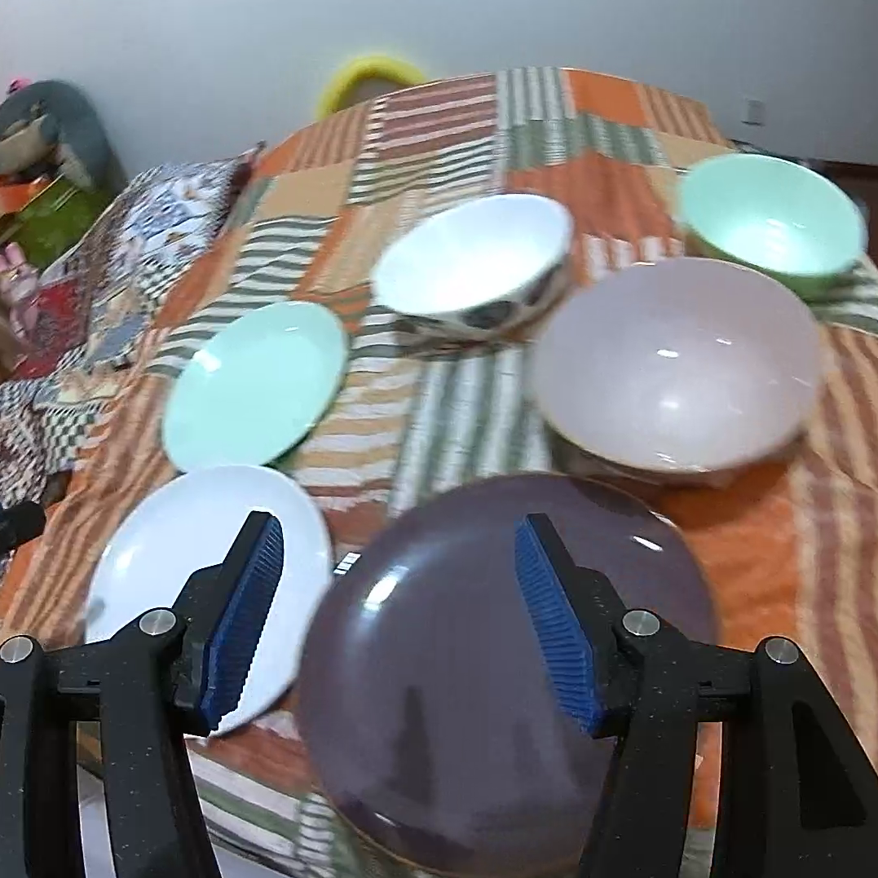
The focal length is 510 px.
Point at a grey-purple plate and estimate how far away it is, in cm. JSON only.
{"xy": [443, 747], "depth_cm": 17.6}
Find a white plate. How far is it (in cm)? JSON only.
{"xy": [180, 530], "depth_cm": 33.4}
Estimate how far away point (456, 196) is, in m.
0.517
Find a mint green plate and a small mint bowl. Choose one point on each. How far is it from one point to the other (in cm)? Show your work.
Mint green plate: pixel (266, 375), depth ~ 42.5 cm
Small mint bowl: pixel (765, 213), depth ~ 29.0 cm
Offset in the image plane ~ 41.3 cm
Depth offset = 42.5 - 29.0 = 13.5 cm
Total distance = sqrt(offset in the image plane**2 + depth offset**2) = sqrt(41.3**2 + 13.5**2) = 43.5 cm
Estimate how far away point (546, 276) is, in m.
0.292
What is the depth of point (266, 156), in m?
0.776
